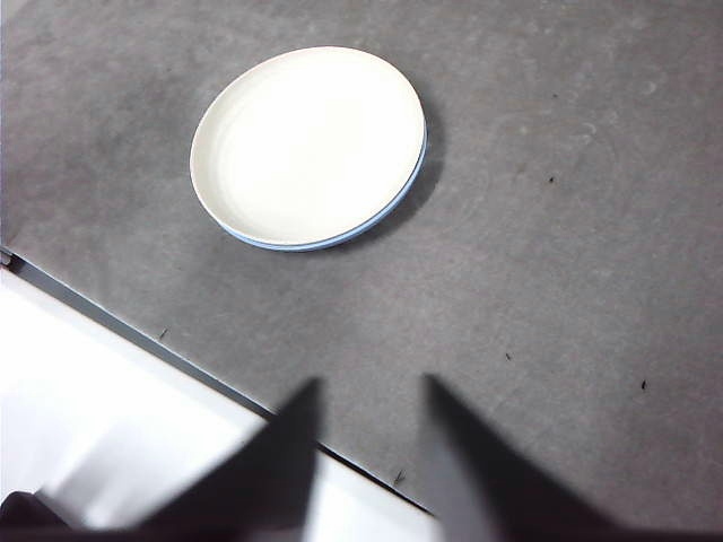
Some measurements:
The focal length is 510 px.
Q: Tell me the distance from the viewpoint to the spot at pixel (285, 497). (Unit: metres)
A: 0.082 metres
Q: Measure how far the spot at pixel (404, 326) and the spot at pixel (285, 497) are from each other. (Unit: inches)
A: 11.3 inches
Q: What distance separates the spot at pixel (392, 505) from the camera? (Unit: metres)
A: 0.317 metres
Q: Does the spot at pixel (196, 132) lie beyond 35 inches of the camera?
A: No
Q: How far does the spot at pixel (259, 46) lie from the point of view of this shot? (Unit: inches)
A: 21.9 inches
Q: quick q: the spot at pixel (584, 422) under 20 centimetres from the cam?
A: No
